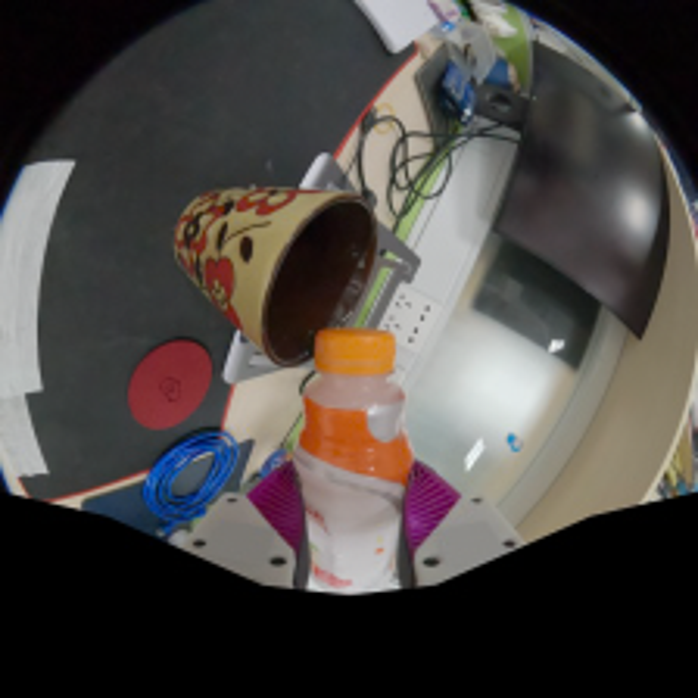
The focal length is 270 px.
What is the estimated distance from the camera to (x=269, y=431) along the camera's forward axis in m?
0.406

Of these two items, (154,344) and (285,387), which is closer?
(154,344)

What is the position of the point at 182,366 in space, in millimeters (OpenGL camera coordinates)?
(-134, -15, -186)

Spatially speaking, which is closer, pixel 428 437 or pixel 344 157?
pixel 344 157

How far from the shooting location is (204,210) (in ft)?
0.375

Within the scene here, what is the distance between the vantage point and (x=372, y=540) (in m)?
0.108

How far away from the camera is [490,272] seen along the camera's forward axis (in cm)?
39.6

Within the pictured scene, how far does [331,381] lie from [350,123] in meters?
0.247

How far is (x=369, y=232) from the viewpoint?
13.7cm

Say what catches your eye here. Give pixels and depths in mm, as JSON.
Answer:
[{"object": "bottle", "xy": [353, 437], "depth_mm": 104}, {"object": "grey bench", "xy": [468, 375], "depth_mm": 416}, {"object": "red disc", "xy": [166, 384], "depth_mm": 178}, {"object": "patterned paper cup", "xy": [275, 257], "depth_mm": 84}]

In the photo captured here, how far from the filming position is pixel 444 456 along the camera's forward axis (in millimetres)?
429

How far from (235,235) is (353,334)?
63 mm

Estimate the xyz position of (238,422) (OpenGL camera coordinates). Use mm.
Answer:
(-142, -94, -315)

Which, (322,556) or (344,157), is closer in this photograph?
(322,556)

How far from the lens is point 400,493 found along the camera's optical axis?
109mm

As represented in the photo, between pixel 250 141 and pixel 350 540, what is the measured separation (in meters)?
0.245

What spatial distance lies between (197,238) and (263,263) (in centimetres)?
5.9

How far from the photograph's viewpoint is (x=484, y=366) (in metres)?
0.405
